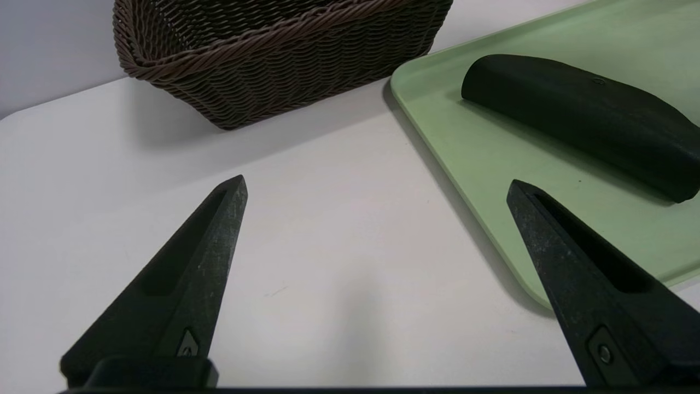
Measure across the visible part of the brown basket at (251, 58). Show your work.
Actual size ≈ 23.9 cm
Edge pixels: (121, 64), (400, 64)
Size in pixels = 400 − 121 = 279 px
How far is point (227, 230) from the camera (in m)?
0.102
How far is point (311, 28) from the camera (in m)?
0.259
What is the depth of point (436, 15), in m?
0.306
